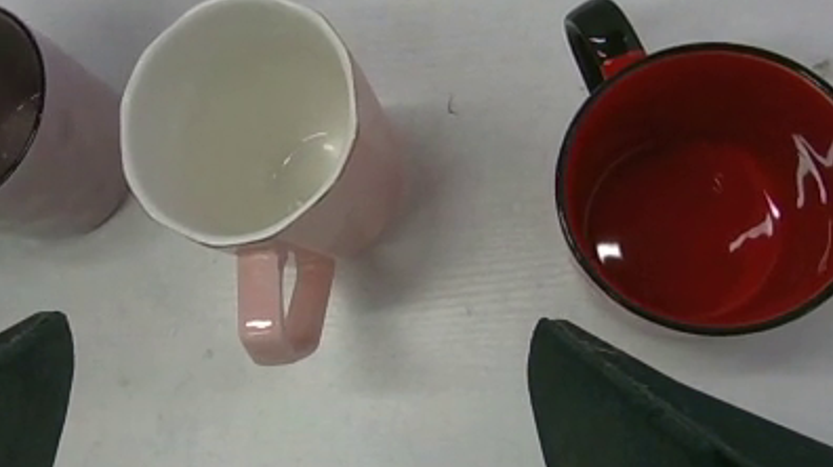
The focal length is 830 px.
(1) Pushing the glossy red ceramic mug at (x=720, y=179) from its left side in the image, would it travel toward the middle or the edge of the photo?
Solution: The edge.
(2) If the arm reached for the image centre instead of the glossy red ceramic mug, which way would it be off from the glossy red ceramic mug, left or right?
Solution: Left.
